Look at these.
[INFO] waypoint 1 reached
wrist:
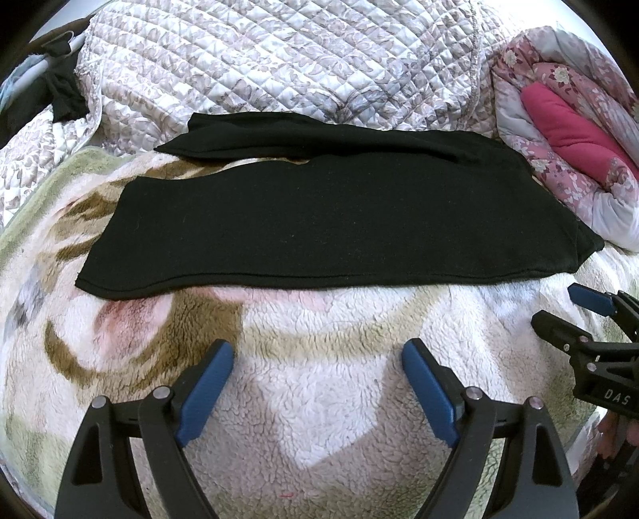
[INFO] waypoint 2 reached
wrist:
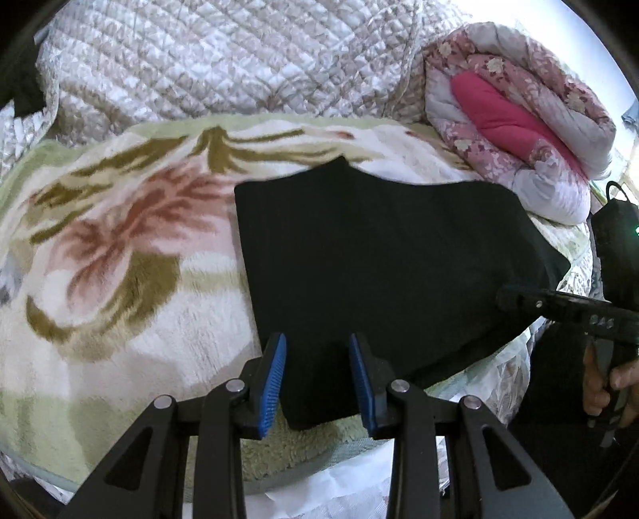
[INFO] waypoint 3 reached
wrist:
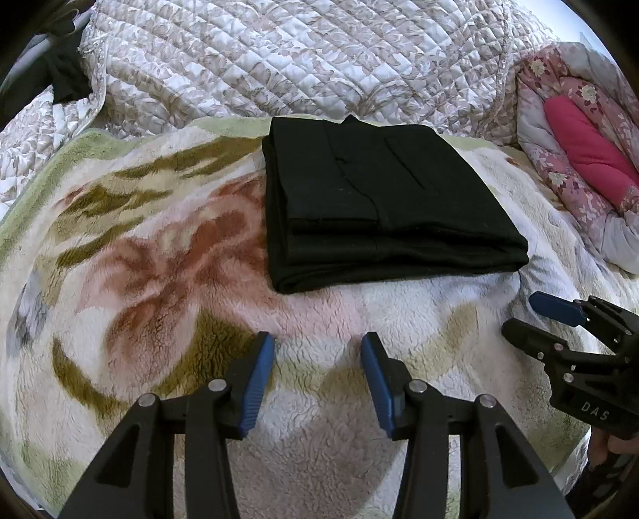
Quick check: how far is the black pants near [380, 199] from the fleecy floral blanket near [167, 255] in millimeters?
about 159 mm
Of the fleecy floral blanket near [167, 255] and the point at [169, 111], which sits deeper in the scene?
the point at [169, 111]
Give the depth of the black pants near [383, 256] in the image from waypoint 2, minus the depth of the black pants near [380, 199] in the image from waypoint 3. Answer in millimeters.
31 mm
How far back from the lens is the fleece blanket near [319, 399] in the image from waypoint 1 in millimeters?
about 96 mm
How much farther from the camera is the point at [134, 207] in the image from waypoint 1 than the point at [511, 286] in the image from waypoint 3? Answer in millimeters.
31 mm
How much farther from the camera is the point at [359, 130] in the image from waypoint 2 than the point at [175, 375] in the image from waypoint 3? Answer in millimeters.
282 mm
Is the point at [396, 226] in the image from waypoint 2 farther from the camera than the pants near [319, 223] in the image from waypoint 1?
yes
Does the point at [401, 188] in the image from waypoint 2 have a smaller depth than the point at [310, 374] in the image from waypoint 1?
no
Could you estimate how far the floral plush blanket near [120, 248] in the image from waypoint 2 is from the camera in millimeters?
about 160 mm
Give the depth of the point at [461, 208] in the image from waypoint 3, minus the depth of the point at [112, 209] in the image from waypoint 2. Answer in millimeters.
-38 mm
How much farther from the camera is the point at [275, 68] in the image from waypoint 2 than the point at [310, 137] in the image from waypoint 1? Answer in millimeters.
71 mm
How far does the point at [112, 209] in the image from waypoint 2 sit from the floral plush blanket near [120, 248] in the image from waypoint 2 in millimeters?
about 80 mm
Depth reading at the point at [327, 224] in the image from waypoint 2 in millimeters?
about 186 mm
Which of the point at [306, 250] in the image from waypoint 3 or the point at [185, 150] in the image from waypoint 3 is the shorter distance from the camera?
the point at [306, 250] in the image from waypoint 3
